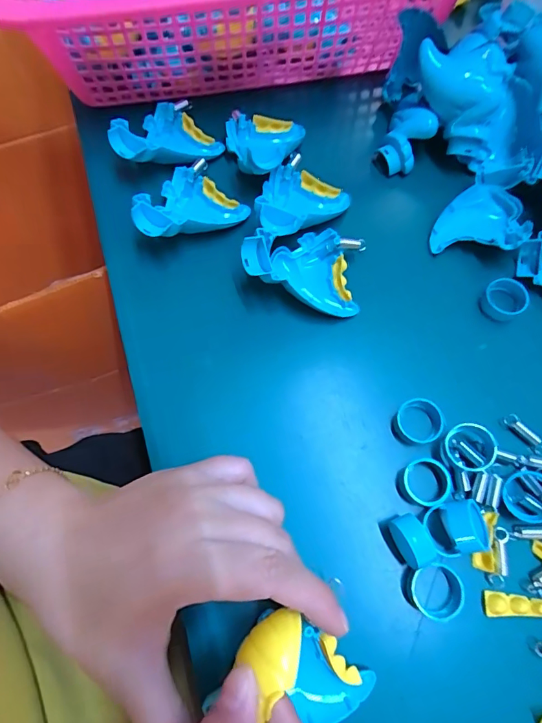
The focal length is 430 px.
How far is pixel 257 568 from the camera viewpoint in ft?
0.576

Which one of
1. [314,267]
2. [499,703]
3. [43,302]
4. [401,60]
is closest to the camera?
[499,703]

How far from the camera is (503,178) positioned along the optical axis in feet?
0.948

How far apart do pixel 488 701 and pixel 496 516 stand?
8.8cm

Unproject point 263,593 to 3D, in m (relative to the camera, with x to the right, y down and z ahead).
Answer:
(-0.003, 0.094, 0.173)

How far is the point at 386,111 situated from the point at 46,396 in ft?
1.564

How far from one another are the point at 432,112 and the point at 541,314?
15.8 cm

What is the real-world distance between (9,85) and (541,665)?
778 mm

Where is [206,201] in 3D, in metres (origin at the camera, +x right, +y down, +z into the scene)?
(-0.045, -0.112, 0.301)

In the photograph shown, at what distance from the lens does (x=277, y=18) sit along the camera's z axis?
277 mm

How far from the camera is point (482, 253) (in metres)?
0.290

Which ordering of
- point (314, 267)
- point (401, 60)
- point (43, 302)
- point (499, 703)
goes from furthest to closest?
point (43, 302) > point (401, 60) > point (314, 267) > point (499, 703)

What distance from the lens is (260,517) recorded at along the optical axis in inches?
7.88

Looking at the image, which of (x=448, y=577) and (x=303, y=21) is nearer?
(x=448, y=577)

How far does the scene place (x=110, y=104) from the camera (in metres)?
0.333

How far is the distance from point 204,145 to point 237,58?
2.52 inches

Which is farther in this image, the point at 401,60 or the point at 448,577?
the point at 401,60

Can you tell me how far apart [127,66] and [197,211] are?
0.110 metres

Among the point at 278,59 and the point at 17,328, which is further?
the point at 17,328

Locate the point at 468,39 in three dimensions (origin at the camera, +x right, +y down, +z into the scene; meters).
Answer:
(0.135, -0.221, 0.294)

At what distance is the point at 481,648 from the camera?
0.215 metres

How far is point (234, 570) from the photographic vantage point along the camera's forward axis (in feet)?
0.573

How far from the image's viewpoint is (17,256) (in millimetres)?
742
